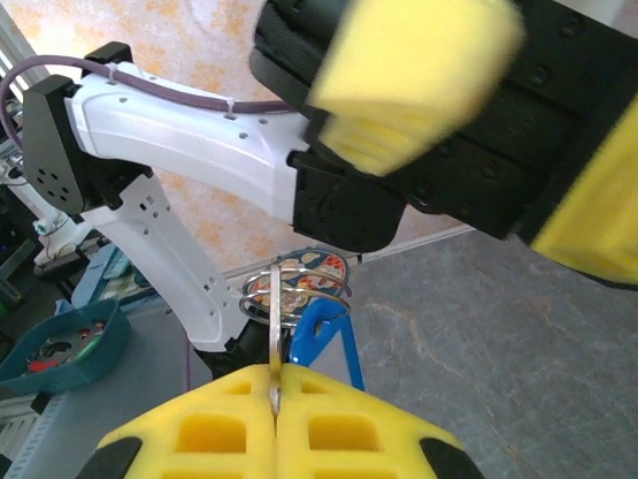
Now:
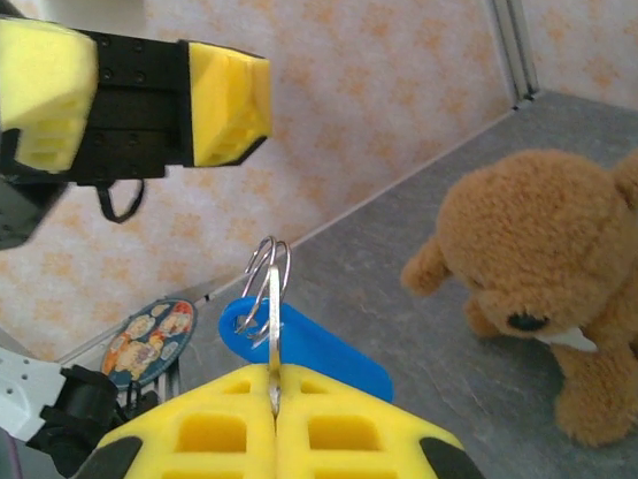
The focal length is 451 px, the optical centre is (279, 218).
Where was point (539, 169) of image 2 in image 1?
out of view
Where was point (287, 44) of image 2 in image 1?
hidden
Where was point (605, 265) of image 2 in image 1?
out of view
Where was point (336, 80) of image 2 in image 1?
hidden
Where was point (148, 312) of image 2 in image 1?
[298, 257]
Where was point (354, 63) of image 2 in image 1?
hidden
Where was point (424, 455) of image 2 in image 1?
on the gripper
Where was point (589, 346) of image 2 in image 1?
out of view
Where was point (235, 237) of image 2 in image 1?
hidden
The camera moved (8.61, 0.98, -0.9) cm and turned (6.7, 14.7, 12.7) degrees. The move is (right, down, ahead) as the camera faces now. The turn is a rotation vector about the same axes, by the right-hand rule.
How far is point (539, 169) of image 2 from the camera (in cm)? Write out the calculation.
Match in image 1: out of view, so can't triangulate
Estimated depth: about 27.1 cm
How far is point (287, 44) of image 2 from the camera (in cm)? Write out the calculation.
Match in image 1: hidden, so can't triangulate
Estimated depth: about 66.8 cm
